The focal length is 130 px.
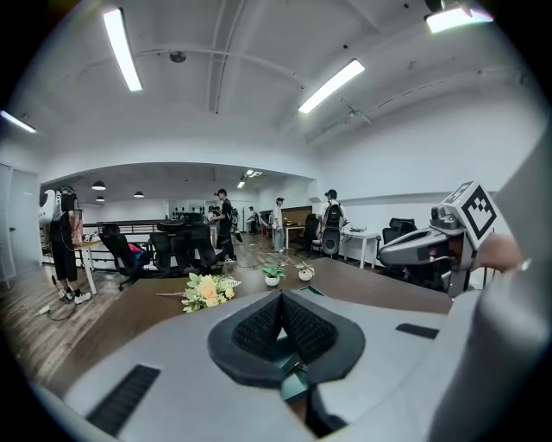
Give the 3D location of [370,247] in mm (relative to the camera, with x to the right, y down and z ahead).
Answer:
(1846, 505, 2282)

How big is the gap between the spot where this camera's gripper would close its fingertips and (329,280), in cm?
58.7

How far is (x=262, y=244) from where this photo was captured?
4846mm

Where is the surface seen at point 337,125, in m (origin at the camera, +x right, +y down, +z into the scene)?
(1.266, -2.080, 2.277)

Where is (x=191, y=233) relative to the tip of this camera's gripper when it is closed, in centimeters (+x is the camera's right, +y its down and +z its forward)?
(-118.3, 9.8, 144.2)

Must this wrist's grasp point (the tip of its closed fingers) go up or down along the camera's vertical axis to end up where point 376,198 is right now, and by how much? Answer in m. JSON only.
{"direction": "up", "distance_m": 0.497}

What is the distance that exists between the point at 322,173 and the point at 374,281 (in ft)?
10.694

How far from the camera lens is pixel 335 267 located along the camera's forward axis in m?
0.757

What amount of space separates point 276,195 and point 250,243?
2.272 meters

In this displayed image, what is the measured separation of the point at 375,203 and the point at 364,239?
808mm

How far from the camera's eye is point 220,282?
464 millimetres

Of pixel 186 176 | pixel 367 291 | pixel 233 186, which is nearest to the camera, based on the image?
pixel 367 291

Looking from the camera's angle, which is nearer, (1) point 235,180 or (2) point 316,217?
(2) point 316,217

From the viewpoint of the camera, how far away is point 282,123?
266.1 centimetres

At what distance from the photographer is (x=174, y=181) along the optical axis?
12.803ft

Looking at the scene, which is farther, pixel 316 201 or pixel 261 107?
pixel 316 201

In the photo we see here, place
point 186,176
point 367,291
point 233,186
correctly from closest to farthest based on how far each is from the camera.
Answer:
1. point 367,291
2. point 186,176
3. point 233,186

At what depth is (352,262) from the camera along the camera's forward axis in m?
2.755

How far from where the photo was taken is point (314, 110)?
7.116 feet

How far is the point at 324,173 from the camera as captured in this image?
3199mm

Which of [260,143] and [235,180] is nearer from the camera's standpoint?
[260,143]

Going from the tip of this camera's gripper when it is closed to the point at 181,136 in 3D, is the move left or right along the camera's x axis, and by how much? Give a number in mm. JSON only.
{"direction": "left", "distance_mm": 1968}

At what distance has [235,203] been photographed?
17.231 ft

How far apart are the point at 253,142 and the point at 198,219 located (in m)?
2.132

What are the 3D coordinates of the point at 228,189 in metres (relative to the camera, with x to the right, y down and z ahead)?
(-2.046, -1.354, 5.083)

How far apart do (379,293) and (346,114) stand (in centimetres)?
307.2

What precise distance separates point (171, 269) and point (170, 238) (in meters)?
0.460
